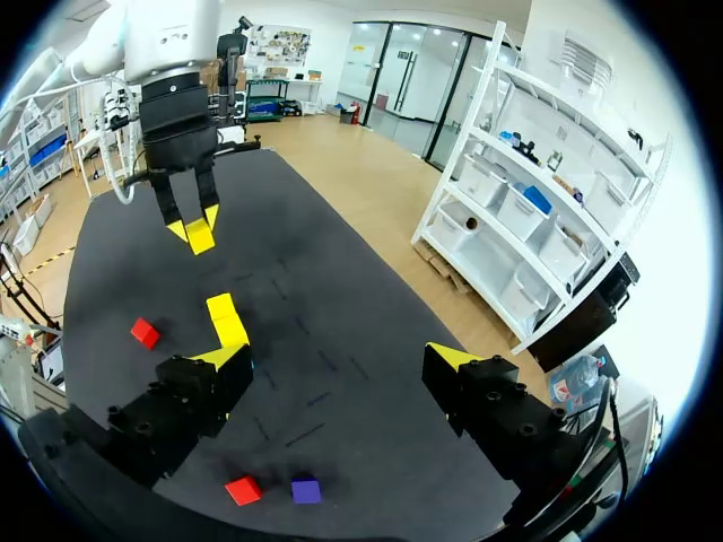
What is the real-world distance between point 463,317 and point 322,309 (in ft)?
4.29

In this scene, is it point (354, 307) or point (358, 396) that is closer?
point (358, 396)

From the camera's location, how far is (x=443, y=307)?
140.3 centimetres

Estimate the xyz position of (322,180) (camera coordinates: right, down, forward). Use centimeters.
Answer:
(-22.0, -76.3, 209.6)

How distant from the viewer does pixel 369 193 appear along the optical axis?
6.925ft

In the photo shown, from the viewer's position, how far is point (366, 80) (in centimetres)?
304.9

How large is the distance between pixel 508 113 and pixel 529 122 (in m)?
0.17

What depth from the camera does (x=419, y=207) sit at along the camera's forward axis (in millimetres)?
2166

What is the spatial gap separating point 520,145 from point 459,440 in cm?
154.3

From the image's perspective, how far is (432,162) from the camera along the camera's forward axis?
10.070ft

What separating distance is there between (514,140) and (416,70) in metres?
2.48

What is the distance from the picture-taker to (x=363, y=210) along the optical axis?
190.9 centimetres

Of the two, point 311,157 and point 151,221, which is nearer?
point 151,221

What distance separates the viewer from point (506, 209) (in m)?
1.09

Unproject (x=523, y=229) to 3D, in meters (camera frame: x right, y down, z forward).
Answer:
(0.972, -0.184, 1.040)

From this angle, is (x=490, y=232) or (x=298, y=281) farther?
(x=490, y=232)

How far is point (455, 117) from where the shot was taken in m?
2.45

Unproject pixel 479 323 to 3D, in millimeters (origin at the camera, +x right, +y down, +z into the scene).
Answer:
(877, 398, 1366)

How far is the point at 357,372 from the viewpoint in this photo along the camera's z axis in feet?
1.04

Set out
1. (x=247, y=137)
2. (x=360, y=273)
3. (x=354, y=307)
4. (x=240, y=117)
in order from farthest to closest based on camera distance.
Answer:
(x=247, y=137) > (x=240, y=117) > (x=360, y=273) > (x=354, y=307)

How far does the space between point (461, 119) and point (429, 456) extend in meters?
3.32

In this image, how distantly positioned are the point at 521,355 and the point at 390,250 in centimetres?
123.3

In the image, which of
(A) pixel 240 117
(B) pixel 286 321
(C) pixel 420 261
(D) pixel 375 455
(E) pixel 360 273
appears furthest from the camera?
(A) pixel 240 117
